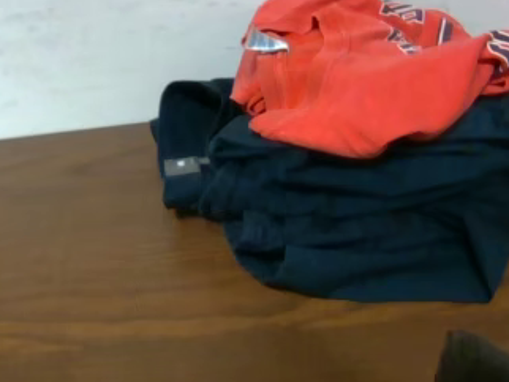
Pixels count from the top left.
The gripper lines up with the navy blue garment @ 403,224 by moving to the right.
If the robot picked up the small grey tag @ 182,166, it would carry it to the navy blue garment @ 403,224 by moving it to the right in the frame.
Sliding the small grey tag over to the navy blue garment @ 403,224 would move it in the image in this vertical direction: down.
